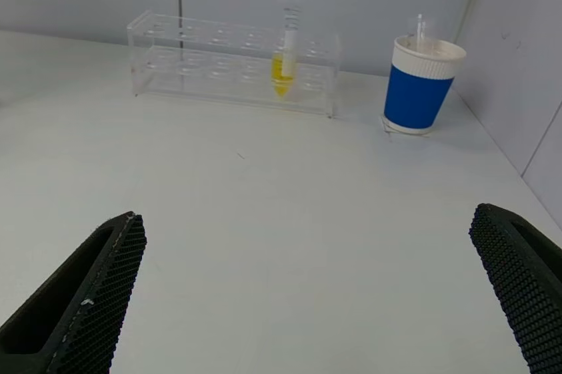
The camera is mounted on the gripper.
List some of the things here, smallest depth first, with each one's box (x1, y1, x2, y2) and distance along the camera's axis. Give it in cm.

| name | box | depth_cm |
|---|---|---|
| blue paper cup | [383, 36, 466, 134] | 45.8 |
| yellow liquid test tube | [271, 53, 293, 98] | 50.4 |
| clear test tube rack | [127, 11, 341, 117] | 61.1 |

